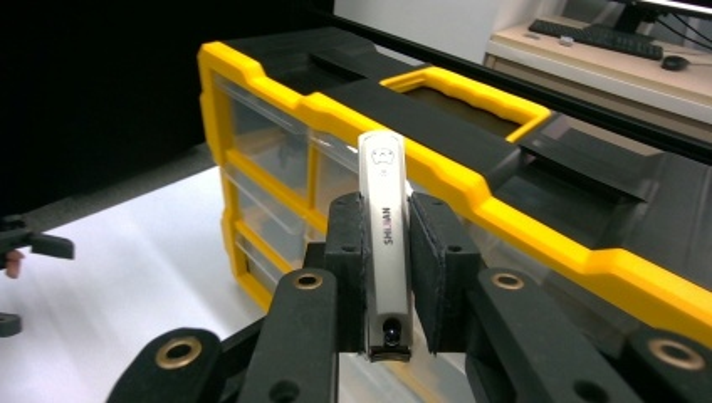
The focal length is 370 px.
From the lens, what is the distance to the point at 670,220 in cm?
17.7

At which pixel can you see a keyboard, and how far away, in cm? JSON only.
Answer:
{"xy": [605, 39], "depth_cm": 127.0}

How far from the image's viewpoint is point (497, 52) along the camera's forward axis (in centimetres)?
122.6

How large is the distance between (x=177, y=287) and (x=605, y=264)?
48.0 cm

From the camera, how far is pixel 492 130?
0.266 meters

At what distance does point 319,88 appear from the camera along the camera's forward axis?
0.902 ft

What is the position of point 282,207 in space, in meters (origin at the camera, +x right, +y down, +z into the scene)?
(-0.064, 0.004, 0.326)

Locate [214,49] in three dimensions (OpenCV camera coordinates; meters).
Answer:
(-0.115, -0.126, 0.298)

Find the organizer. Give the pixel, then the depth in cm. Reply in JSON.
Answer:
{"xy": [469, 168], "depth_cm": 19.2}

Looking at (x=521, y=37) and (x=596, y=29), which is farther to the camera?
(x=596, y=29)

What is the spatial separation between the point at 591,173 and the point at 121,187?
1565 millimetres

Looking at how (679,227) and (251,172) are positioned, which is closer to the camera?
(679,227)

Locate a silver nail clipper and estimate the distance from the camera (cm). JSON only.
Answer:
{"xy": [385, 244], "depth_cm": 8.9}

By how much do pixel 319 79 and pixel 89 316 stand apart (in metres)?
0.405

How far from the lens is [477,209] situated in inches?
7.14

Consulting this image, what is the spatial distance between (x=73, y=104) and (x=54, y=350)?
0.955 meters

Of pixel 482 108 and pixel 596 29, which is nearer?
pixel 482 108

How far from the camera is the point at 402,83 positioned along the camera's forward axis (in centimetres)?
29.5

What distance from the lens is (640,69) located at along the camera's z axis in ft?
3.624

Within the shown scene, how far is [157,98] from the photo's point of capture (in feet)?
4.110
